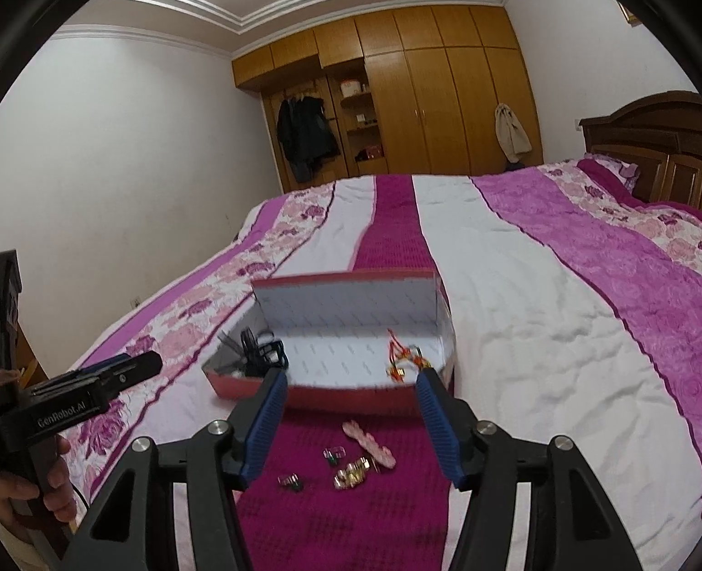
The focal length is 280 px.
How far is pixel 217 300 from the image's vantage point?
55.6 centimetres

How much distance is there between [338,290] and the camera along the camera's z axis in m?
0.38

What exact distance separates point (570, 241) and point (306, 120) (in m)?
3.02

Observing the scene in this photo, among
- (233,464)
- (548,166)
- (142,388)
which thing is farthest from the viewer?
(548,166)

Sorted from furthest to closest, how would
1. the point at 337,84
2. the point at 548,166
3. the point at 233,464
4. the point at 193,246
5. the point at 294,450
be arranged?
the point at 337,84 > the point at 193,246 > the point at 548,166 > the point at 294,450 > the point at 233,464

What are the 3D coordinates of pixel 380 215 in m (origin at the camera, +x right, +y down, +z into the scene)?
(0.114, -0.272, 1.067)

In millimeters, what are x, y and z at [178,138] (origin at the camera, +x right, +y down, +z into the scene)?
(-1368, -1200, 1703)

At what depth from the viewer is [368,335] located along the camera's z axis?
369mm

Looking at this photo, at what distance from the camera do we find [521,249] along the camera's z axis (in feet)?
1.74

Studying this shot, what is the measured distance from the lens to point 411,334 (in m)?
0.35

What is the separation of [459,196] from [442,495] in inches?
43.30

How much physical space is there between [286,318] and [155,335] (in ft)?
1.07

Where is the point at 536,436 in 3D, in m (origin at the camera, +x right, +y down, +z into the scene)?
(0.160, 0.126, 0.175)

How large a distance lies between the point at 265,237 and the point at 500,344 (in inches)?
38.54

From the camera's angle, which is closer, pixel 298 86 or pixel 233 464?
pixel 233 464

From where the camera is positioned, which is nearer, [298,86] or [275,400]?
[275,400]

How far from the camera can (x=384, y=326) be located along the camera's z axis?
0.38 meters

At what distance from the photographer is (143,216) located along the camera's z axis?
145.5 centimetres

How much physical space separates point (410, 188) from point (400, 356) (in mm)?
1031

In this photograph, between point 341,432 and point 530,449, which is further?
point 341,432

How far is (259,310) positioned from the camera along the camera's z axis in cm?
41.8

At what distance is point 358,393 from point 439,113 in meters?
2.66

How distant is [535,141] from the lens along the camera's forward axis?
198.4 cm
